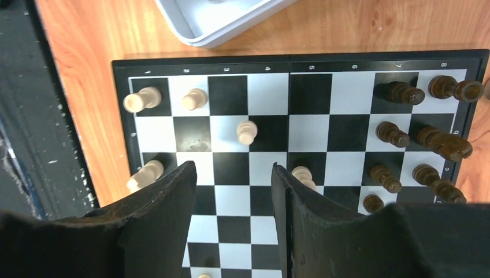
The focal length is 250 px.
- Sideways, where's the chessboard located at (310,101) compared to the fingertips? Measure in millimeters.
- 59 millimeters to the right, more or less.
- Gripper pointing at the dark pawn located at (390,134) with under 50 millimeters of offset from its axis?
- no
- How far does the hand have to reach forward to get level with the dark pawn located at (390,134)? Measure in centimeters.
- Estimated 3.6 centimeters.
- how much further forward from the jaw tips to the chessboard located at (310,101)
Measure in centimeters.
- About 6.5 centimeters.
